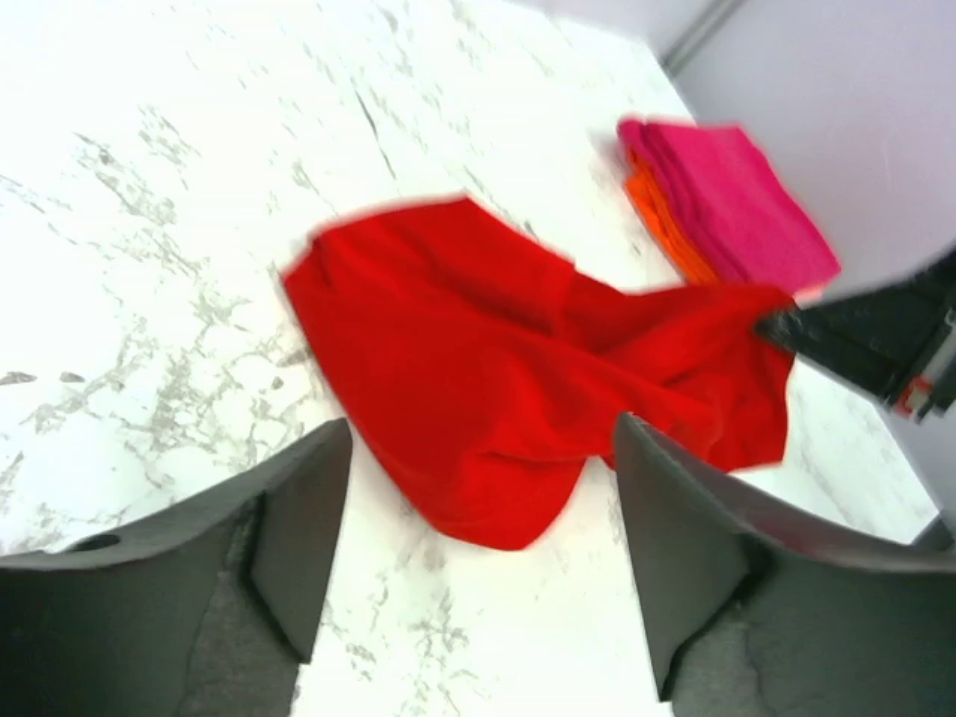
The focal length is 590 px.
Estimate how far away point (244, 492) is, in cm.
9.5
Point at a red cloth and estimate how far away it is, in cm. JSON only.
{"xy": [483, 365], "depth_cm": 27.4}
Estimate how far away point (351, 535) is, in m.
0.298
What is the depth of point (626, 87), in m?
0.715
